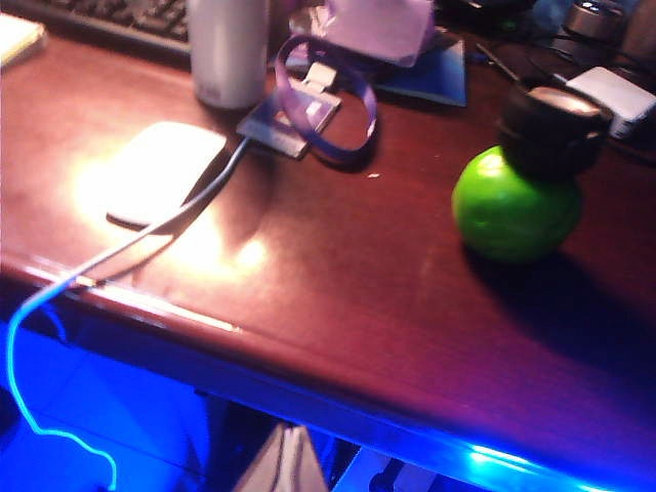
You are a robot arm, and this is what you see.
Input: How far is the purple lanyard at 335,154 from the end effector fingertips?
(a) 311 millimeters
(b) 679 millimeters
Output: (a)
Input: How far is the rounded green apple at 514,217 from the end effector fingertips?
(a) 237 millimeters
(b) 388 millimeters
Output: (a)
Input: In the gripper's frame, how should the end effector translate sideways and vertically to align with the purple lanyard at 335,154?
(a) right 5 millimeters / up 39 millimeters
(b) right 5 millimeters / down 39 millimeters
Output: (b)
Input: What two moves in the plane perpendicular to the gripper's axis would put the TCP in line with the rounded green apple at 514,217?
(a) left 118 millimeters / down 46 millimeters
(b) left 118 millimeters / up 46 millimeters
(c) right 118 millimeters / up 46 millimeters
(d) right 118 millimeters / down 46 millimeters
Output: (d)
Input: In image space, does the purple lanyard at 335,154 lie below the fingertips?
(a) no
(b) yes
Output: (a)
